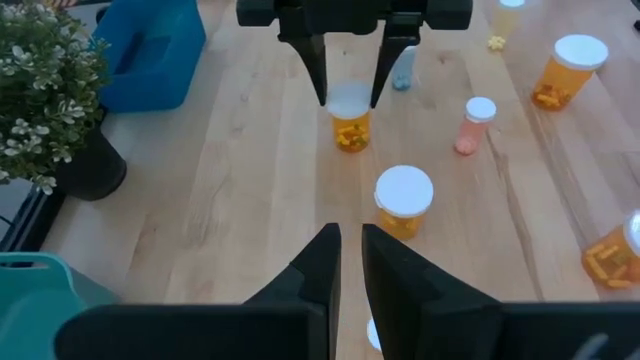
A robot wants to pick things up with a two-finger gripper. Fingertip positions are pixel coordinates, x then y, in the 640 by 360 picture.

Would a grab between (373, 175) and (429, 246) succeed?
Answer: Yes

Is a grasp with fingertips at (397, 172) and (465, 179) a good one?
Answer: No

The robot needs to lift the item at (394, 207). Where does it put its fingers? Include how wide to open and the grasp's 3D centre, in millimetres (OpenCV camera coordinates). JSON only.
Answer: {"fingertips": [[363, 199], [440, 214]], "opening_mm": 66, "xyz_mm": [68, 20, 281]}

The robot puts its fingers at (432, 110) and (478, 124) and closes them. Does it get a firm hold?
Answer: No

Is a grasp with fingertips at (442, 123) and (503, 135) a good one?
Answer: Yes

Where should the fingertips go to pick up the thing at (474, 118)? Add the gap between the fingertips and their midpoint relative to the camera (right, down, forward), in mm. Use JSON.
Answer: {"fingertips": [[448, 122], [497, 136]], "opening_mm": 47, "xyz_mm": [148, -54, 319]}

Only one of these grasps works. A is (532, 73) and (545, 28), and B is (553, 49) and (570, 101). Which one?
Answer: B

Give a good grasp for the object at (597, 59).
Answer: [[533, 63], [601, 85]]

